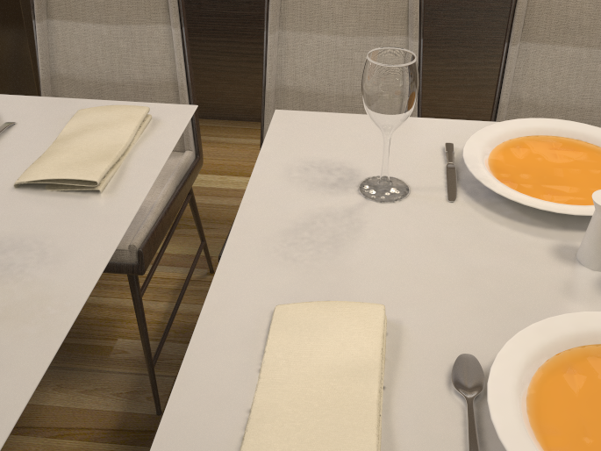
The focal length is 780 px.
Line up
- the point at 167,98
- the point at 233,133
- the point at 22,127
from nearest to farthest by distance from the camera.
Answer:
the point at 22,127
the point at 167,98
the point at 233,133

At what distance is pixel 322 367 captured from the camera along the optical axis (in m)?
0.90

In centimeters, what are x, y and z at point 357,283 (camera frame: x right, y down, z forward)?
(8, 8, 105)

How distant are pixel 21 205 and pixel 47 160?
0.12 metres

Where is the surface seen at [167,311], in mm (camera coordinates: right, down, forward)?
(-364, 232, 2179)

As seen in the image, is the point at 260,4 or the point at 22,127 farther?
the point at 260,4

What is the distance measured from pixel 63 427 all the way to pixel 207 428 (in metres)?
1.12

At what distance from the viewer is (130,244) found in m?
1.60

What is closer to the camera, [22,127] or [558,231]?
[558,231]

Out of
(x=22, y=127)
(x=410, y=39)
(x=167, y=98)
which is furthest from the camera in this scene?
(x=167, y=98)

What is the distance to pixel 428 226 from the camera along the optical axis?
3.80ft

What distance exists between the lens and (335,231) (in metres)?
1.15

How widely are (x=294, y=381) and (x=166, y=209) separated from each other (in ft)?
3.04

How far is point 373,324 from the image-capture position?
95 centimetres

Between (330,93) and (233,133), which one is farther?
(233,133)

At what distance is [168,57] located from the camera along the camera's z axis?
1869 millimetres

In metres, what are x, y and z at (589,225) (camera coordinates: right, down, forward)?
(0.40, 0.00, 1.06)

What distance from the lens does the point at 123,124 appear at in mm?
1396

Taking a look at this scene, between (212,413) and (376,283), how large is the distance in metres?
0.30

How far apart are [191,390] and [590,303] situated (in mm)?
519

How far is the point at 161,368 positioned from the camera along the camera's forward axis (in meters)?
2.00

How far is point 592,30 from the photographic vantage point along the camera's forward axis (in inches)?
66.8

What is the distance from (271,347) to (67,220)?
423mm
